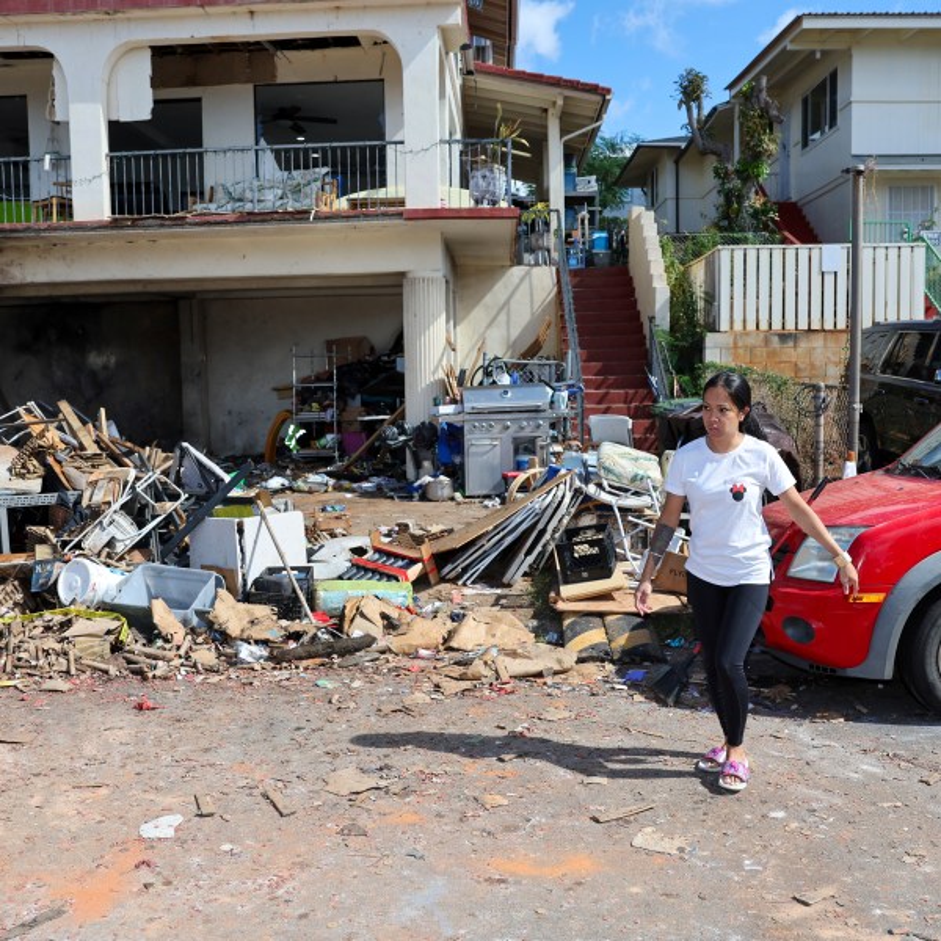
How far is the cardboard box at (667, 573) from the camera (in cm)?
770.3
